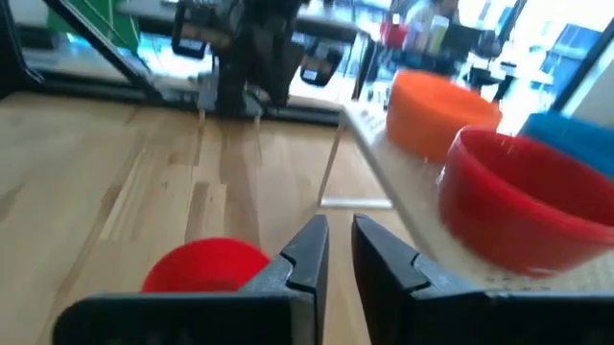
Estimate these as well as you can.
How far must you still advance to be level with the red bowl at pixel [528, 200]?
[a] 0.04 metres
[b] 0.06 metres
b
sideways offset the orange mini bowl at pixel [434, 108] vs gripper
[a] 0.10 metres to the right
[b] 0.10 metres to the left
a
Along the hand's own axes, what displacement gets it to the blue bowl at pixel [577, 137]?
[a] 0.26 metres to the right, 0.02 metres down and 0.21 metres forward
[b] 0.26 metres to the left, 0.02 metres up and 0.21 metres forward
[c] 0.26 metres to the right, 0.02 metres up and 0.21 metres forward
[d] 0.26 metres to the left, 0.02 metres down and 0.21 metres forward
a
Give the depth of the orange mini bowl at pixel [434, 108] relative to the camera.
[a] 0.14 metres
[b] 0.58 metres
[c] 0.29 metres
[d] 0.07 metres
c
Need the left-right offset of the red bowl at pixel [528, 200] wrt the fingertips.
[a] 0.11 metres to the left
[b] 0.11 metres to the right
b
